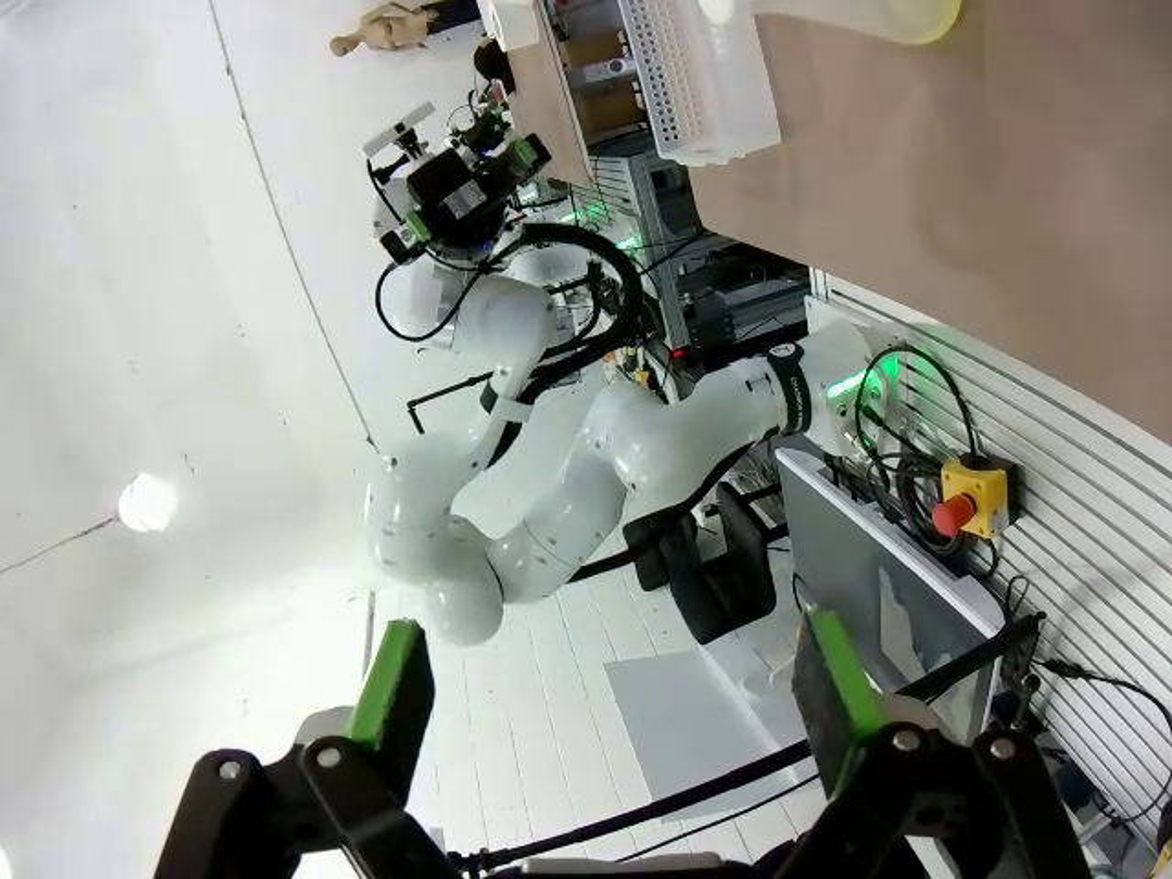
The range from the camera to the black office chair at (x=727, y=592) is 235.4 cm.
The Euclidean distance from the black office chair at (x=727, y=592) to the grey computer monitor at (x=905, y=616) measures 151.1 cm.
